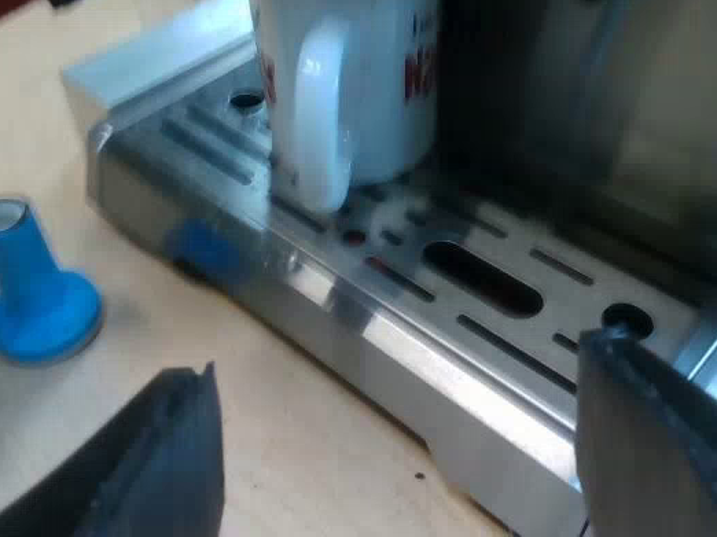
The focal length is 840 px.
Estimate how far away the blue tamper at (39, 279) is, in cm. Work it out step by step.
Physical size ≈ 7.2 cm
Edges: (29, 203), (50, 360)
Apparent size = √((50 − 29)² + (360 − 203)²) = 158 px
Distance = focal length × physical size / apparent size = 840 × 7.2 / 158 = 38.3 cm
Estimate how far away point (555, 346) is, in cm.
31.0
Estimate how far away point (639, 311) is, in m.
0.32
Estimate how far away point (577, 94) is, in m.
0.35
